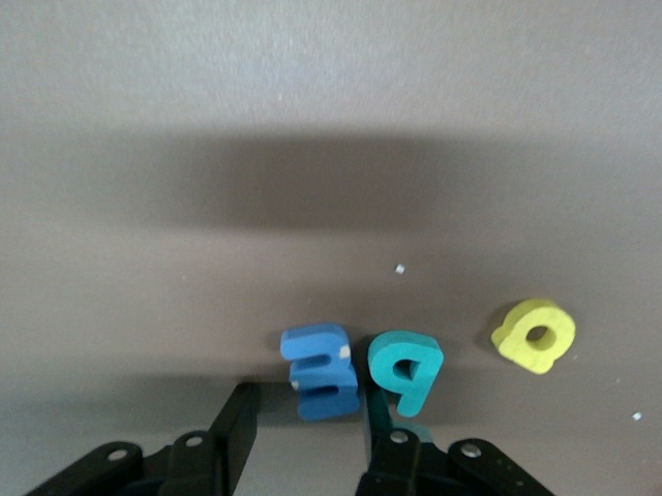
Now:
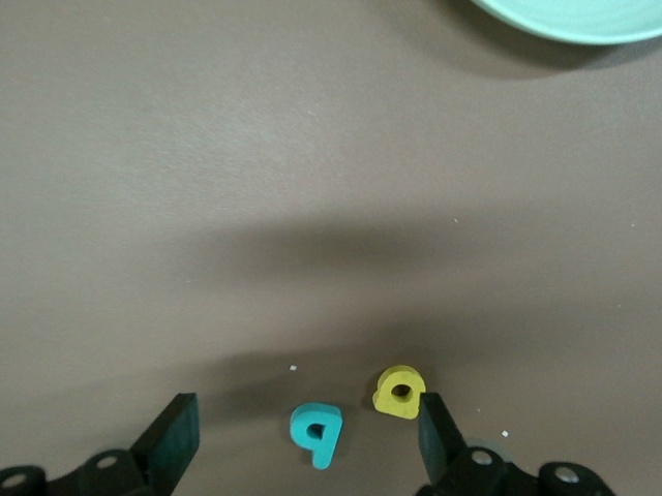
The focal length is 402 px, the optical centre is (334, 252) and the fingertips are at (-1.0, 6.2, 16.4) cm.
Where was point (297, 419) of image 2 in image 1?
[381, 351]
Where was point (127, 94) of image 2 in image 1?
out of view
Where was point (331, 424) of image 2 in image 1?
[427, 361]
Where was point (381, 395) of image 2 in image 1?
[512, 334]
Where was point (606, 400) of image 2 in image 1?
out of view
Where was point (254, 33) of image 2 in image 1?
out of view
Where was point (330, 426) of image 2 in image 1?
[425, 364]
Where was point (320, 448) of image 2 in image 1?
[408, 392]
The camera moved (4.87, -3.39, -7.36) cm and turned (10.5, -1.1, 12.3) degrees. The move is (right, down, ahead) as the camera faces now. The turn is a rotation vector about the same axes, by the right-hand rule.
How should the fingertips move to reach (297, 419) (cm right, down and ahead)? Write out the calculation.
Same point in image 1: (381, 351)
Lens distortion: small
With the camera's turn undone = (381, 351) rotated by (-10.5, 1.1, -12.3) degrees = (422, 419)
Disparity in x = 422 − 297 = 125 px
Pixels from centre = 422 − 334 = 88 px
Depth = (focal length × move right − pixels from centre × move ahead) ÷ disparity = (402 × 4.87 − 88 × (-7.36)) ÷ 125 = (1957.74 − (-647.68)) ÷ 125 = 2605.42 ÷ 125 = 20.8 cm
Right of the camera = (x − centre x) × depth ÷ focal length = (297 − 334) × 20.8 ÷ 402 = -1.9 cm
Down from the camera = (y − centre y) × depth ÷ focal length = (419 − 252) × 20.8 ÷ 402 = 8.6 cm
Offset = (right, down, depth) − fingertips = (-1.9, 8.6, 20.8) − (-1.0, 6.2, 16.4) = (-0.9, 2.4, 4.4) cm
Would the fingertips close on that exact spot? no
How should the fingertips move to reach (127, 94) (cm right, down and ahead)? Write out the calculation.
Same point in image 1: out of view, so can't triangulate
Estimated depth ≈ 18.2 cm
Right of the camera = (x − centre x) × depth ÷ focal length = (127 − 334) × 18.2 ÷ 402 = -9.4 cm
Down from the camera = (y − centre y) × depth ÷ focal length = (94 − 252) × 18.2 ÷ 402 = -7.2 cm
Offset = (right, down, depth) − fingertips = (-9.4, -7.2, 18.2) − (-1.0, 6.2, 16.4) = (-8.4, -13.4, 1.8) cm
Would the fingertips close on that exact spot? no
